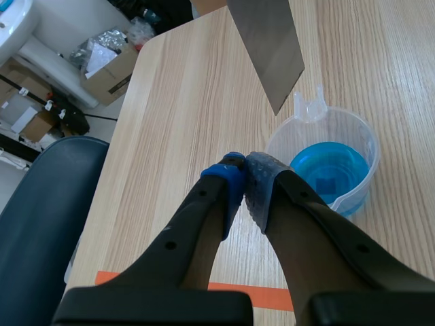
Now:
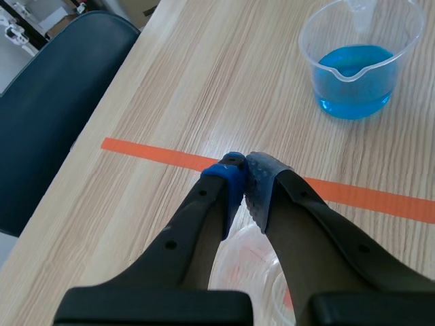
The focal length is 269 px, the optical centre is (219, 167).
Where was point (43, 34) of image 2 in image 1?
[17, 139]
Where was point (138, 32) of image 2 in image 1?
[106, 144]
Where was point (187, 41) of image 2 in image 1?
[155, 146]
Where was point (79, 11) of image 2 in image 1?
[47, 109]
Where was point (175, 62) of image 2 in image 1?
[149, 172]
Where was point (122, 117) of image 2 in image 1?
[109, 243]
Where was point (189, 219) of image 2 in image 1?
on the gripper
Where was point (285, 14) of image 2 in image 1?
[241, 105]
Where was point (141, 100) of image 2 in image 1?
[125, 220]
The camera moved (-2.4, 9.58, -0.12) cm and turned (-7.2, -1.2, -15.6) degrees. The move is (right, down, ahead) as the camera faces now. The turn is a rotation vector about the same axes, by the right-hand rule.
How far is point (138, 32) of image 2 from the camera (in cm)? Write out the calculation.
Same point in image 1: (106, 144)
Lens distortion: small
Without the rotation = (106, 144) rotated by (7.2, 1.2, 15.6) degrees = (125, 81)
Disparity in y = 81 - 32 = 49 px
Pixels from centre = 81 - 167 = -86 px
Depth = (focal length * move down - pixels from centre * move ahead) / disparity = (269 * 9.58 - (-86) * (-0.12)) / 49 = (2577.02 - 10.32) / 49 = 2566.7 / 49 = 52.4 cm
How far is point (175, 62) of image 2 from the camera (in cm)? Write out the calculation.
Same point in image 1: (149, 172)
Lens distortion: small
Without the rotation = (149, 172) rotated by (7.2, 1.2, 15.6) degrees = (160, 120)
Disparity in y = 120 - 62 = 58 px
Pixels from centre = 120 - 167 = -47 px
Depth = (focal length * move down - pixels from centre * move ahead) / disparity = (269 * 9.58 - (-47) * (-0.12)) / 58 = (2577.02 - 5.64) / 58 = 2571.38 / 58 = 44.3 cm
